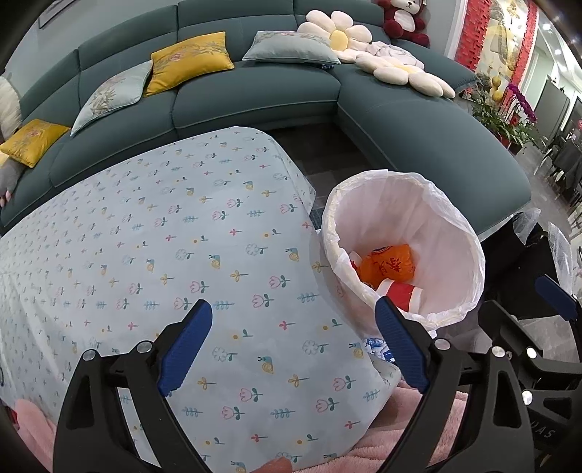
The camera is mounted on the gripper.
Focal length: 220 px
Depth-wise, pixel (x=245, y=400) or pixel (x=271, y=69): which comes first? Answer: pixel (x=245, y=400)
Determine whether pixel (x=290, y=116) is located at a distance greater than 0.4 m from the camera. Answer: yes
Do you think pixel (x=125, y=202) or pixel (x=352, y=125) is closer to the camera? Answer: pixel (x=125, y=202)
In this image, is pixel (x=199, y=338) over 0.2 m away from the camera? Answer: no
